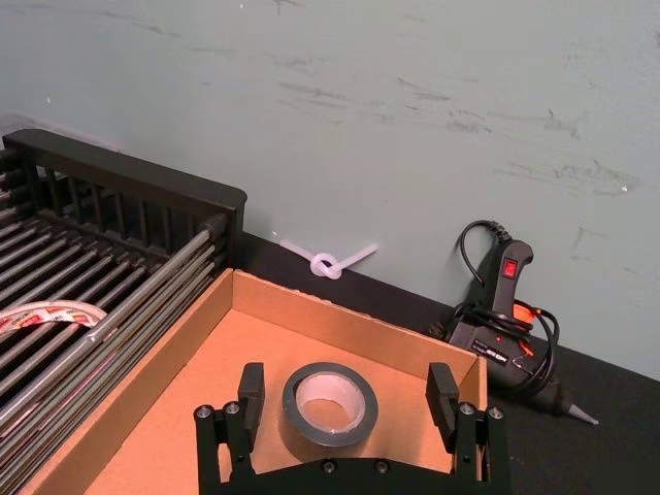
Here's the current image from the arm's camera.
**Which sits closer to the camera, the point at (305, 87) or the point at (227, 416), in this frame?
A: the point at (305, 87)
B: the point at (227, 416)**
B

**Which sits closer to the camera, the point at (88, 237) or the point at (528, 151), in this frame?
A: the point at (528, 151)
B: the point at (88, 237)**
A

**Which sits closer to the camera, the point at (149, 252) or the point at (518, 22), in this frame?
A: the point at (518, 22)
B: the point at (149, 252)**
A

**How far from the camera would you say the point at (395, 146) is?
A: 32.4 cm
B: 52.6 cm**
A

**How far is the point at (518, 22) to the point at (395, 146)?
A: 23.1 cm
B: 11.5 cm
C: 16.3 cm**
B

